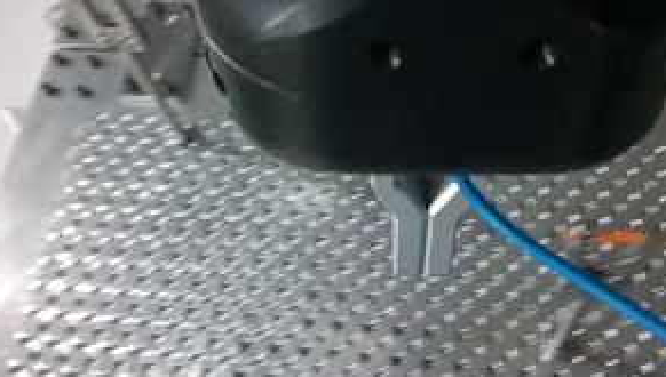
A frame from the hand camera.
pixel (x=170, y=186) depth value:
520 mm.
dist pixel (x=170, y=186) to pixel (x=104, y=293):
90 mm.
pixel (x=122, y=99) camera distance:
564 mm.
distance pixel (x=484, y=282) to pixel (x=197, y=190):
217 mm.
